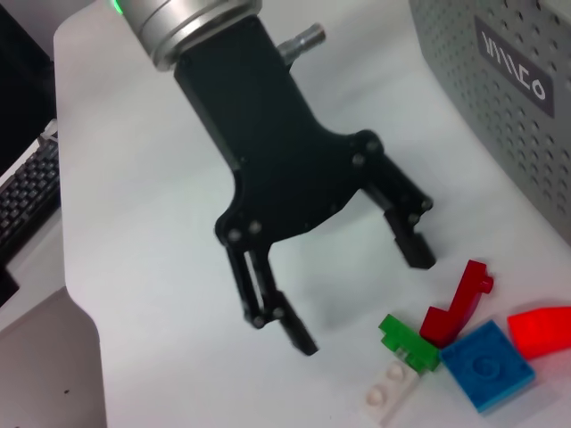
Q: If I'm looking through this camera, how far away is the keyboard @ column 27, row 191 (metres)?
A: approximately 0.813 metres
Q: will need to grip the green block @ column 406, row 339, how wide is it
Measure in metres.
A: approximately 0.016 metres
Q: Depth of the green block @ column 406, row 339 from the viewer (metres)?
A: approximately 0.275 metres
